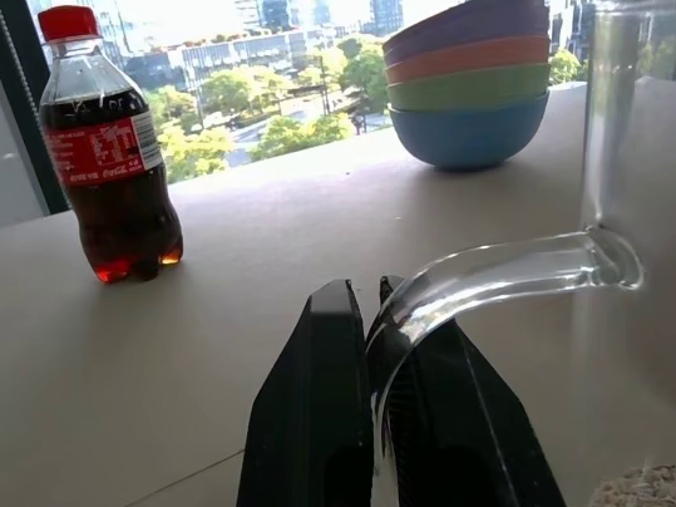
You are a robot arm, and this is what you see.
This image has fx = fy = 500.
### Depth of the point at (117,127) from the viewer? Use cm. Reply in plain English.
The distance from the camera to the point at (117,127) is 26.5 cm.

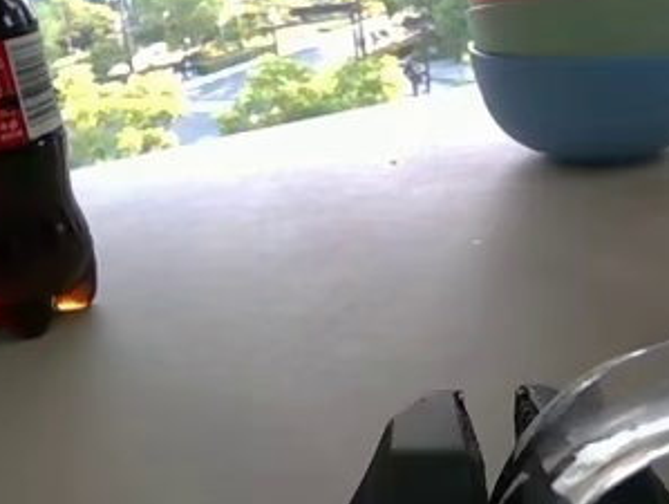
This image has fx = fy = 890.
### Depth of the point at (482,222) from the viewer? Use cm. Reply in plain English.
The distance from the camera to the point at (482,222) is 36.6 cm.

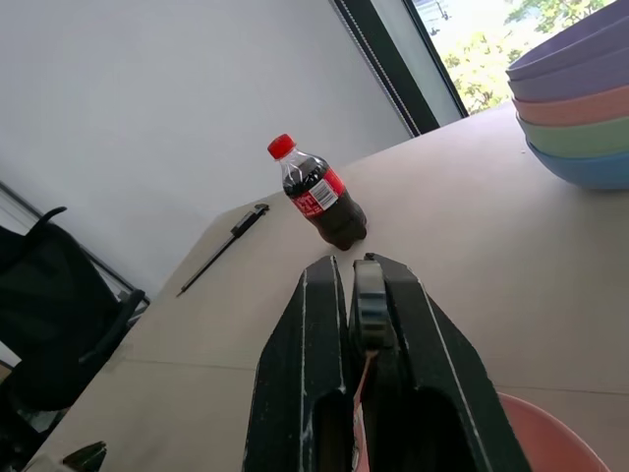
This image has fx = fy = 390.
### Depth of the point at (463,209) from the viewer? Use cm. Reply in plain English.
The distance from the camera to the point at (463,209) is 39.4 cm.

